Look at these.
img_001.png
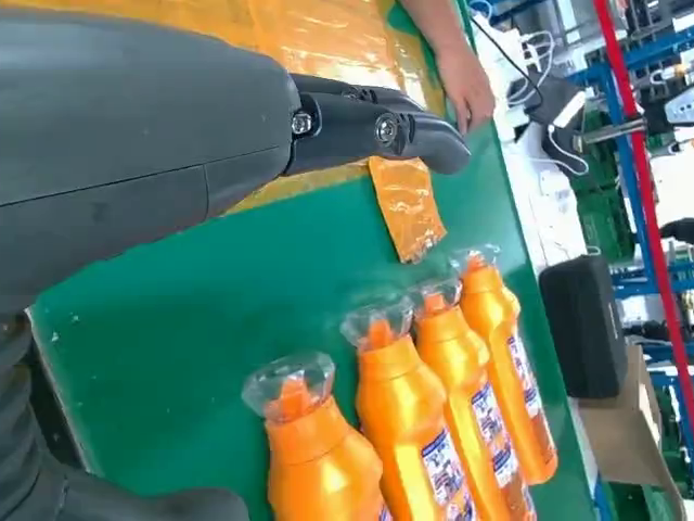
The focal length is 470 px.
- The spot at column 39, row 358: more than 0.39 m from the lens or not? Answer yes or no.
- no
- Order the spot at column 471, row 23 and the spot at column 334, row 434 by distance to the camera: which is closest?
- the spot at column 334, row 434
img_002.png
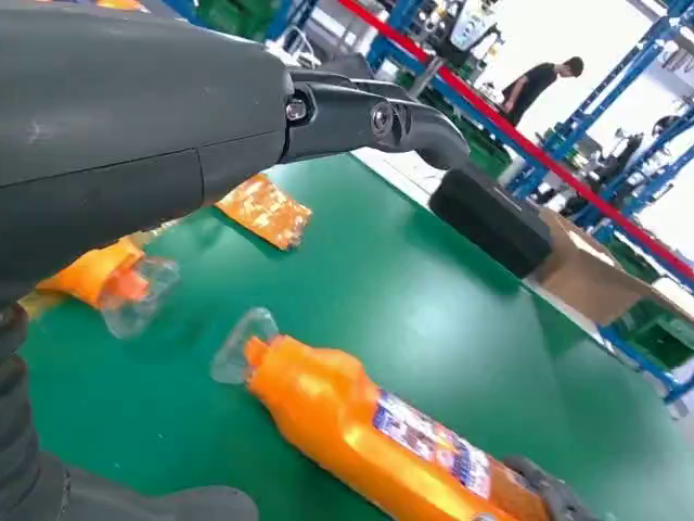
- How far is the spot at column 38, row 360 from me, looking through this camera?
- roughly 0.269 m
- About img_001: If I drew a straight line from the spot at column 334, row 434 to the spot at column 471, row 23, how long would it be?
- roughly 0.674 m
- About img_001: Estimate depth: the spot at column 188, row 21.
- roughly 0.329 m
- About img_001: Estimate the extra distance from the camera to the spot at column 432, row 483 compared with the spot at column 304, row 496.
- roughly 0.079 m
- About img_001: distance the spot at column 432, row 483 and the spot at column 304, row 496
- roughly 0.126 m
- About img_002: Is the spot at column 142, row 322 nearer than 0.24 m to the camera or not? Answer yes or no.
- no
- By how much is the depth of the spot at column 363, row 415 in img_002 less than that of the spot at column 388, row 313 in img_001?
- 0.072 m
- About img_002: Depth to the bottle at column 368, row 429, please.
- roughly 0.296 m
